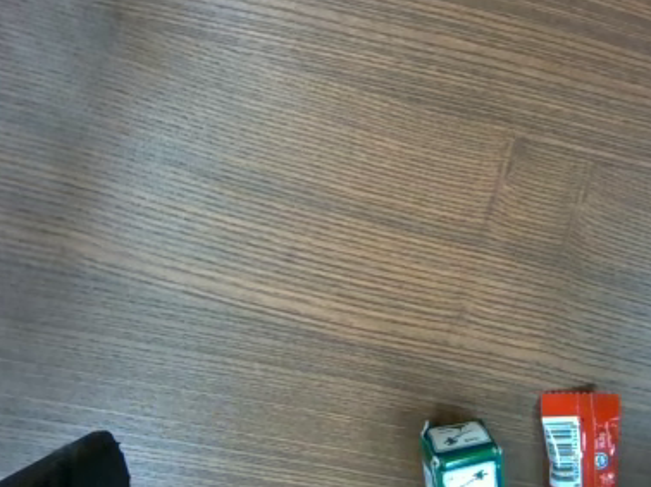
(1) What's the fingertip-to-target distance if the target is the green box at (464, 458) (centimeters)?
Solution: 13.6 centimeters
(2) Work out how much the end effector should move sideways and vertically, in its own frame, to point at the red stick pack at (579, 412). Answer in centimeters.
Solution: right: 7.7 centimeters and down: 9.5 centimeters
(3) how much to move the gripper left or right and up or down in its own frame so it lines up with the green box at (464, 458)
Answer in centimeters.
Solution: right: 2.4 centimeters and down: 9.5 centimeters
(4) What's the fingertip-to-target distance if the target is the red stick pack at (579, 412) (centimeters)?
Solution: 17.4 centimeters
